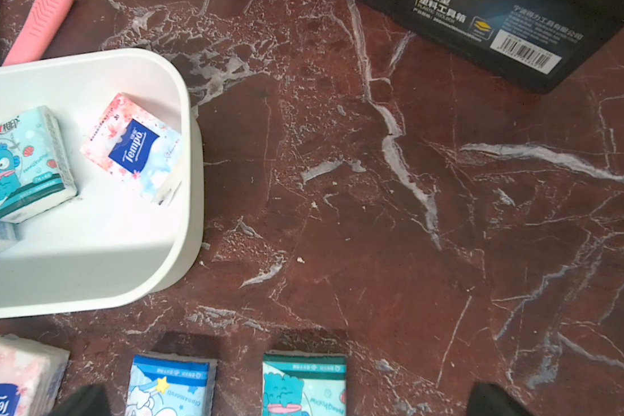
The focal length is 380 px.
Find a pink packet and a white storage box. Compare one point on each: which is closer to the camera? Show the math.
Pink packet: at (14, 382), depth: about 25.3 cm
White storage box: at (108, 248), depth: about 29.8 cm
Depths: 25.3 < 29.8
Closer: pink packet
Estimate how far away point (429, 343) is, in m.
0.257
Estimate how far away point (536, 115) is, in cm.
28.9
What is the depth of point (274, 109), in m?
0.316
